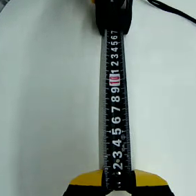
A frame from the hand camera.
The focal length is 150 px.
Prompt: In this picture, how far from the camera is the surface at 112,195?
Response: about 112 mm

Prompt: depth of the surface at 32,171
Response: about 125 mm

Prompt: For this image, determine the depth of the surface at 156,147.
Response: about 125 mm

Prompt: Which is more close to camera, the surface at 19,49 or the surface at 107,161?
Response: the surface at 107,161

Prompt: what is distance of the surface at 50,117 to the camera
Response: about 144 mm

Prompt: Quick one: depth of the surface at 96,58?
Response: about 166 mm

